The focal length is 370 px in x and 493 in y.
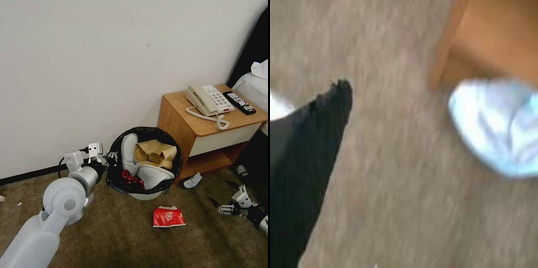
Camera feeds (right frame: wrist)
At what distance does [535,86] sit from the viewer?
377 millimetres

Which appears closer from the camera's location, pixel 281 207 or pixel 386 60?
pixel 281 207

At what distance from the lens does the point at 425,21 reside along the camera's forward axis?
1.583 feet

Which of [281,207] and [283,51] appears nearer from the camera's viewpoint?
[281,207]

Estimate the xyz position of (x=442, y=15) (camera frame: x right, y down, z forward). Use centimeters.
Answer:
(5.2, -11.8, 49.3)

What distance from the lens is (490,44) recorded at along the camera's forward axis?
38.8 centimetres

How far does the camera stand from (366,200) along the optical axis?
1.234 feet

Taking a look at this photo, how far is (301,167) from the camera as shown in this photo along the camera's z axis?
98mm

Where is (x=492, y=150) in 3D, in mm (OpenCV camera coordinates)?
(99, 14, 410)

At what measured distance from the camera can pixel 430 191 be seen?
391 mm

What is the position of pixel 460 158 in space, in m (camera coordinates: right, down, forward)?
(0.064, 0.020, 0.412)

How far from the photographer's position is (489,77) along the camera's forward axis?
0.396 meters

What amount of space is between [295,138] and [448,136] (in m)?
0.334

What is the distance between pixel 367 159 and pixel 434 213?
78 mm

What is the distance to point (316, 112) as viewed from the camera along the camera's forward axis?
10.6 centimetres

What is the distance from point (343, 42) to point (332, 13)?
0.112ft

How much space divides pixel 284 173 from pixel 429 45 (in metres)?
0.391

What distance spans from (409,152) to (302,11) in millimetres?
175

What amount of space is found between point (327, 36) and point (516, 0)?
0.221m

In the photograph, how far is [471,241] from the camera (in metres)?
0.377
